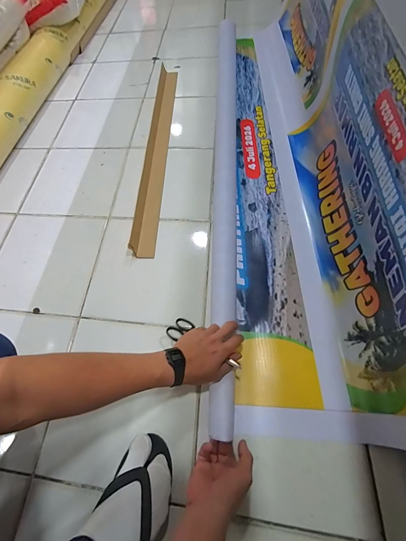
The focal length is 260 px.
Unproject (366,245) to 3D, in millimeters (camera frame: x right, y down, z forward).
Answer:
(327, -56, 579)

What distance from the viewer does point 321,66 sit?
0.795 meters

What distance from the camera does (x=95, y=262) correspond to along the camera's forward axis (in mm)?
688

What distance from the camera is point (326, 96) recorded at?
0.759m

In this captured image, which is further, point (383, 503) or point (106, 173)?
point (106, 173)

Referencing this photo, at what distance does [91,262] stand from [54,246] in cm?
13.0

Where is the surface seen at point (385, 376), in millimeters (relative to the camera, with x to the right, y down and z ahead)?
(318, 185, 528)

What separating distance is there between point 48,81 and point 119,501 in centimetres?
144.7

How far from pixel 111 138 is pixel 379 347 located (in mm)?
986

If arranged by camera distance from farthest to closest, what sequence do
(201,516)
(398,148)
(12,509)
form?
(12,509) → (398,148) → (201,516)

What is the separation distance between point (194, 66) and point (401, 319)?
1278 millimetres

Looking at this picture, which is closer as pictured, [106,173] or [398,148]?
[398,148]

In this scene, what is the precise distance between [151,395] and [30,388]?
0.318 metres

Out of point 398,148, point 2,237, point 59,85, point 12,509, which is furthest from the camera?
point 59,85

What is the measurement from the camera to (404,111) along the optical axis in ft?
1.366

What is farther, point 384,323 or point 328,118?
point 328,118

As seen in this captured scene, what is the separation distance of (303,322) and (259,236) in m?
0.237

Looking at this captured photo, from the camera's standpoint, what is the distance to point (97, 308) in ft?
2.080

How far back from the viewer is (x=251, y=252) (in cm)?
70.7

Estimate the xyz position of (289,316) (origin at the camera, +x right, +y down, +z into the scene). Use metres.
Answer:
(0.190, 0.100, 0.634)

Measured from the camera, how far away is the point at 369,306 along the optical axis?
1.891ft

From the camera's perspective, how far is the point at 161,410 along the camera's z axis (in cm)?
54.5

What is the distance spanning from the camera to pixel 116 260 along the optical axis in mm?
690
